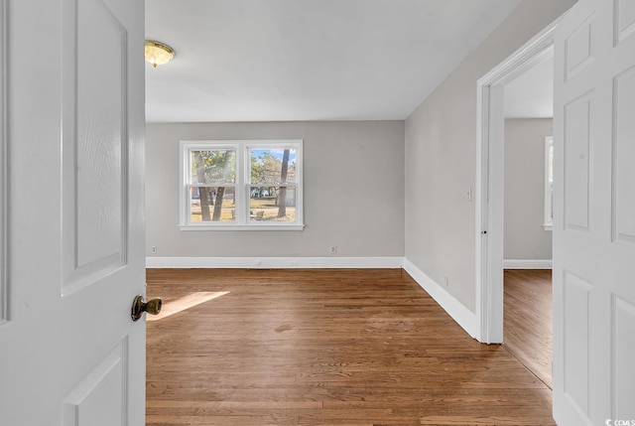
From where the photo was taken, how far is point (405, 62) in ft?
10.3

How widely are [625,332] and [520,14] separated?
79.1 inches

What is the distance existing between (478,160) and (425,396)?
1.84m

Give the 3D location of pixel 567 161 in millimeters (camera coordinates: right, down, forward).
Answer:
(1181, -244, 1562)

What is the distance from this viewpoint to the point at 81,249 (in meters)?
0.65

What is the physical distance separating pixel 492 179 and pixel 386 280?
2.43 m

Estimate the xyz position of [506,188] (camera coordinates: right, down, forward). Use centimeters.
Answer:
(318, -42, 555)

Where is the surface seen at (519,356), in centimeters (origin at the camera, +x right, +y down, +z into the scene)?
(151, 107, 246)

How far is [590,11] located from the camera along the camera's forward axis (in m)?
1.37

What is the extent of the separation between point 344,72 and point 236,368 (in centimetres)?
287

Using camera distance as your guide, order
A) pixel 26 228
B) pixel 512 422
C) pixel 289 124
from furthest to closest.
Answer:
pixel 289 124
pixel 512 422
pixel 26 228

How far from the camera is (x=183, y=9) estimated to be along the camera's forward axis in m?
2.28

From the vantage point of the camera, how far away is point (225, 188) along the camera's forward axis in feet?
18.5

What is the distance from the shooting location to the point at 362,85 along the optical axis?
377 centimetres

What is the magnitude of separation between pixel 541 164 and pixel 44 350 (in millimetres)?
6566

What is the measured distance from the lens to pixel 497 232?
8.73ft

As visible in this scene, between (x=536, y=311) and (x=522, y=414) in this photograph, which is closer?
(x=522, y=414)

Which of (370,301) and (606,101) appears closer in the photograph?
(606,101)

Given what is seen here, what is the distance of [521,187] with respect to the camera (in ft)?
18.1

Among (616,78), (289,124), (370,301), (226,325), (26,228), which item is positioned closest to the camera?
(26,228)

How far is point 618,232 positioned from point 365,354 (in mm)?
1771

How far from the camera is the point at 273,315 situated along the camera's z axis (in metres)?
3.35

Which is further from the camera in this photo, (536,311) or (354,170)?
(354,170)
